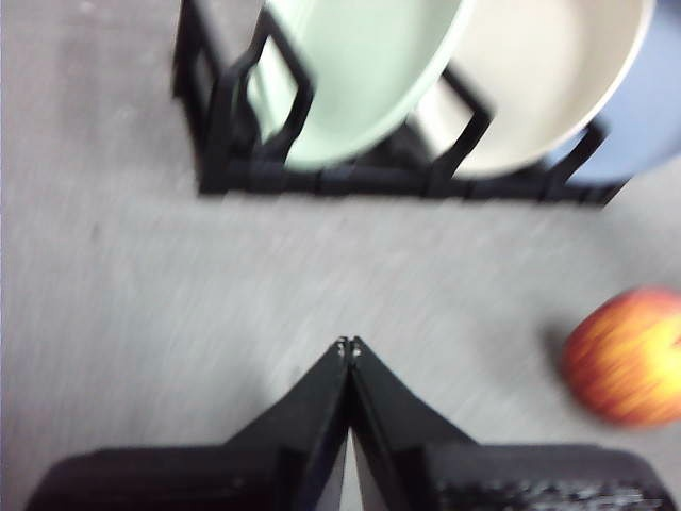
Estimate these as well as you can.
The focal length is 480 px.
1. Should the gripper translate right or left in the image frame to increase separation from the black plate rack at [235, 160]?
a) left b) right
b)
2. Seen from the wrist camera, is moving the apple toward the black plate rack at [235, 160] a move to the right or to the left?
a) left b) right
a)
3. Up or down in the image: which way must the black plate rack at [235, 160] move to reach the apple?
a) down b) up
a)
